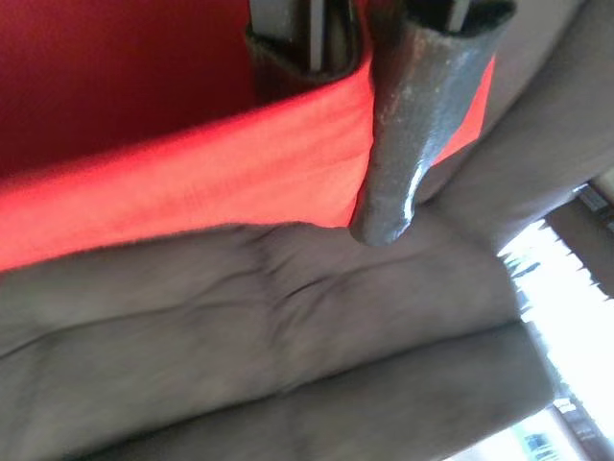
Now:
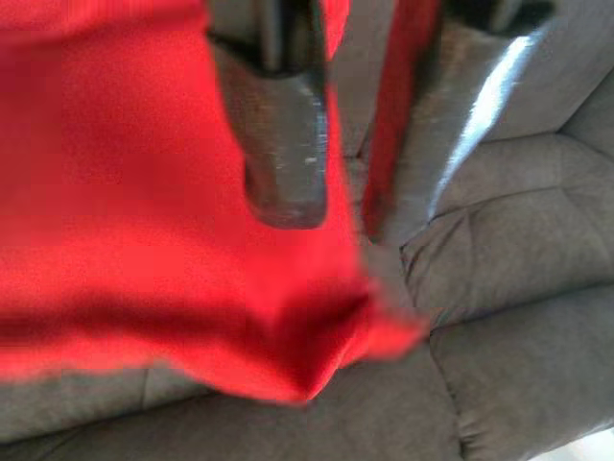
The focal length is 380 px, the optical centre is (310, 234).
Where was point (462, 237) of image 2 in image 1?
[328, 305]
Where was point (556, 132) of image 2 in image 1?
[425, 203]
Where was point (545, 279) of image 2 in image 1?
[395, 340]
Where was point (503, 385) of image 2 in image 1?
[341, 440]
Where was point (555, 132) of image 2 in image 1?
[424, 203]
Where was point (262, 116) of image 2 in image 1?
moved
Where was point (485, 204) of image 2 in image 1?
[350, 274]
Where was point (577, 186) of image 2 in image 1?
[433, 256]
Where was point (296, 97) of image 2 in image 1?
moved
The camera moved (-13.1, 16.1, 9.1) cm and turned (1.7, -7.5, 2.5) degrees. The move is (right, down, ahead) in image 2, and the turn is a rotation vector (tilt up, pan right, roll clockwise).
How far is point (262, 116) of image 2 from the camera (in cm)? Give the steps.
In image 1: it moved, so can't triangulate
Depth by eye ~ 5.6 cm
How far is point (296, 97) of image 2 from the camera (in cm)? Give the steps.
In image 1: it moved, so can't triangulate
Depth by eye ~ 5.4 cm
